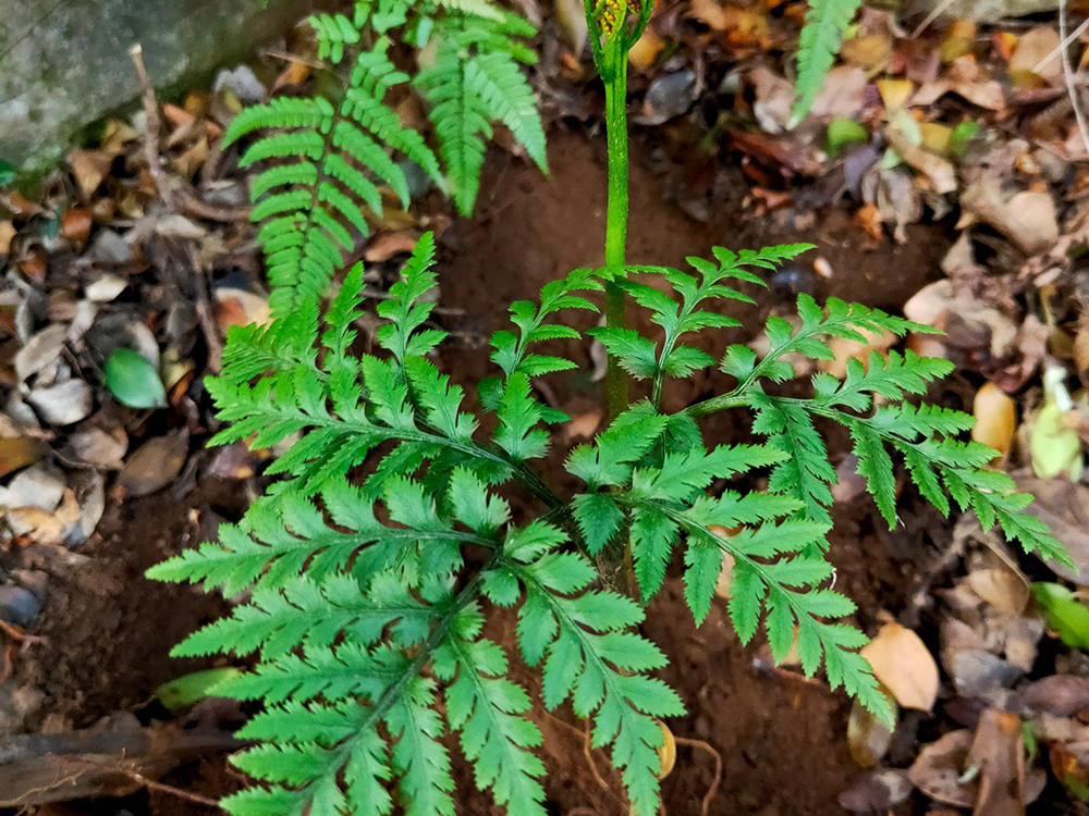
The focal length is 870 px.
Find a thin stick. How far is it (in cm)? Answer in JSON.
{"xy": [155, 158], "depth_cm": 49.6}
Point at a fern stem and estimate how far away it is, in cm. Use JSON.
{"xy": [614, 209], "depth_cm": 35.7}
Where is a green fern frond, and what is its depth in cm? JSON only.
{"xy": [478, 100], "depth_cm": 46.0}
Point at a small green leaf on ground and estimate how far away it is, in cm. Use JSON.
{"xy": [193, 687], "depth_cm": 39.6}
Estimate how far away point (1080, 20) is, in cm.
50.2
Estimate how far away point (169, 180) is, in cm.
50.5
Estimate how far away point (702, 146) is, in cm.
53.1
